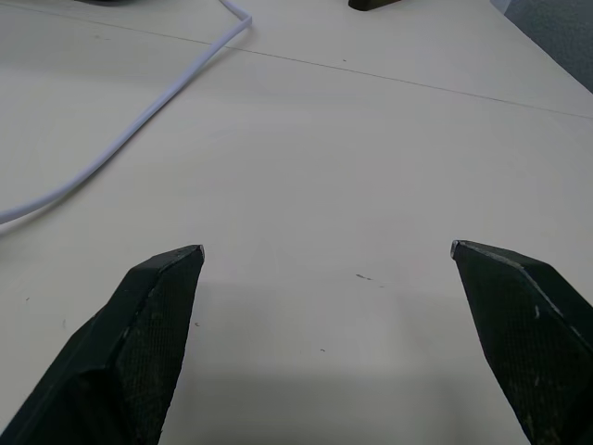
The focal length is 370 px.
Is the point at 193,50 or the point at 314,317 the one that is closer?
the point at 314,317

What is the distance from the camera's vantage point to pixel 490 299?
0.272 ft

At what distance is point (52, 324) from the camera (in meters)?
0.110

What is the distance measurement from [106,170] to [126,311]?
0.114 meters

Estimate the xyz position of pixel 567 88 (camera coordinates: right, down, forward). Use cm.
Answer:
(25.3, -12.3, 33.1)

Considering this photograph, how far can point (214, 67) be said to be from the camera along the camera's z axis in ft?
0.773

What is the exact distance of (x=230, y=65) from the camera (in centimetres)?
24.0

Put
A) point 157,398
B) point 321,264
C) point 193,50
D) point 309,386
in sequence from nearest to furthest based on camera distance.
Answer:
point 157,398 < point 309,386 < point 321,264 < point 193,50

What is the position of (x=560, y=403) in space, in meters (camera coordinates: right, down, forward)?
(0.046, 0.031, 0.062)

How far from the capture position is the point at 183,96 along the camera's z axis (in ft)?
0.676

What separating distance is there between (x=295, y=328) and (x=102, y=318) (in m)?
0.069

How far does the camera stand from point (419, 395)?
0.109 m

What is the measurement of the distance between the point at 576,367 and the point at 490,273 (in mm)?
26

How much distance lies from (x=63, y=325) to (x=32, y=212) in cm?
5.3

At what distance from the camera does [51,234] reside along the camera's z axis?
132 mm

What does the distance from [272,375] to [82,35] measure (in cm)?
24.9

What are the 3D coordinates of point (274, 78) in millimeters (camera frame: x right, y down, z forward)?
(-11, -95, 241)

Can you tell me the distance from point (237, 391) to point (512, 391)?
6.5 cm

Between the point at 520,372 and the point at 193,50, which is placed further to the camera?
the point at 193,50

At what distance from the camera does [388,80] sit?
0.273m

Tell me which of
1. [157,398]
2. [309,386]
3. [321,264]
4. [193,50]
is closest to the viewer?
[157,398]

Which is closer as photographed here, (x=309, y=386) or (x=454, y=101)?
(x=309, y=386)

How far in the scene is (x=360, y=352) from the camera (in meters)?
0.119
